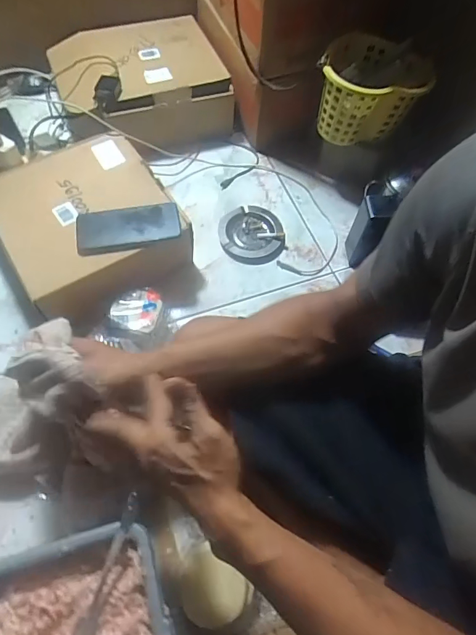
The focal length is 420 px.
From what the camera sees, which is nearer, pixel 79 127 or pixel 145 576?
pixel 145 576

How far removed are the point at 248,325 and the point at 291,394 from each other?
10.1 centimetres

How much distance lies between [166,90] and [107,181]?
244 mm

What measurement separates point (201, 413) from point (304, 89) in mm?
657

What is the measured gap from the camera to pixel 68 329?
1.715 feet

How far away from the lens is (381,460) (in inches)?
19.88

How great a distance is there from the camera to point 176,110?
0.81 m

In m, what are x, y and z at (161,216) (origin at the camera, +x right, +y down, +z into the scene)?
(-0.121, -0.159, 0.662)

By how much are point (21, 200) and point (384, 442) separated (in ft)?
2.03

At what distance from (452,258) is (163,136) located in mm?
689

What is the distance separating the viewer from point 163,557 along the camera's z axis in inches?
21.07

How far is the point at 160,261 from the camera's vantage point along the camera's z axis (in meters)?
0.67

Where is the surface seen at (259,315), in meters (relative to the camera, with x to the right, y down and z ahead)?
(0.025, -0.003, 0.499)

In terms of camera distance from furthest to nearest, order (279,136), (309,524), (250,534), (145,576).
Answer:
(279,136)
(309,524)
(145,576)
(250,534)

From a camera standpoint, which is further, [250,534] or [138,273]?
[138,273]

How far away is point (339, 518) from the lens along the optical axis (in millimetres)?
487

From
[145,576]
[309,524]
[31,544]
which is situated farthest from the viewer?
[31,544]

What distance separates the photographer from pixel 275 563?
325 mm

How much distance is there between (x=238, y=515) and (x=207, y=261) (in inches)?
19.31

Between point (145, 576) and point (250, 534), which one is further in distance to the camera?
point (145, 576)

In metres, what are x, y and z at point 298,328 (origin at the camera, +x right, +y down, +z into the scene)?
(0.069, 0.013, 0.476)

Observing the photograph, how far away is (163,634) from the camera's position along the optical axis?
0.40 metres

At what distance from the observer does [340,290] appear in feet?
1.57
